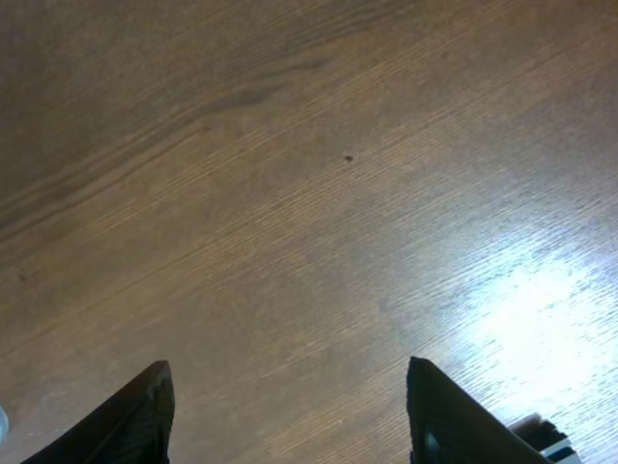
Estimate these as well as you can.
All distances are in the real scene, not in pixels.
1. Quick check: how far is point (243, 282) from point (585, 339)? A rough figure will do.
They're about 26 cm apart.
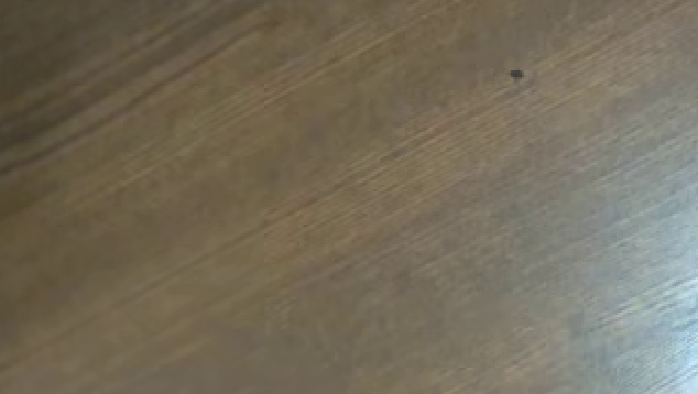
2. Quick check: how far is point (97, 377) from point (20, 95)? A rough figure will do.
They're about 13 cm apart.
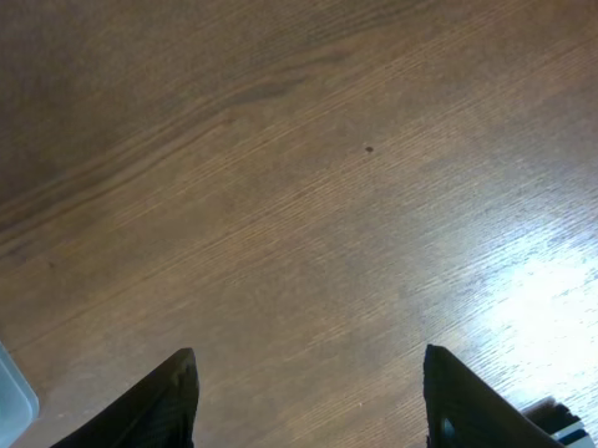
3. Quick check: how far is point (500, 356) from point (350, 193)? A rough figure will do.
They're about 17 cm apart.
